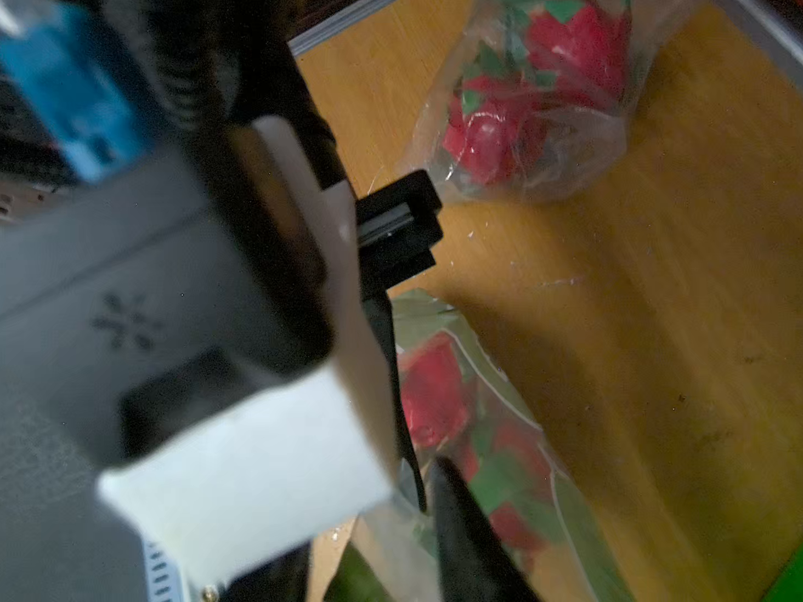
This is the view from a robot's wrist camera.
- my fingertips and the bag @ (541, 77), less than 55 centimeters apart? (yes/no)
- yes
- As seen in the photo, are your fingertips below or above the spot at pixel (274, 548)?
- above
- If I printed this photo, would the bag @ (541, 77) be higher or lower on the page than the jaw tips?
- higher
